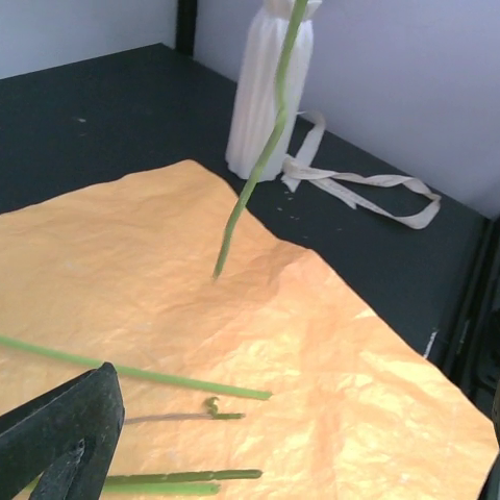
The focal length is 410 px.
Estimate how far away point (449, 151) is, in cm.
72.9
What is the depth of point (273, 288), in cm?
44.0
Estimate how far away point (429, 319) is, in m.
0.494
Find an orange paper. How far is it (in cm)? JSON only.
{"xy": [98, 271], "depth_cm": 40.7}
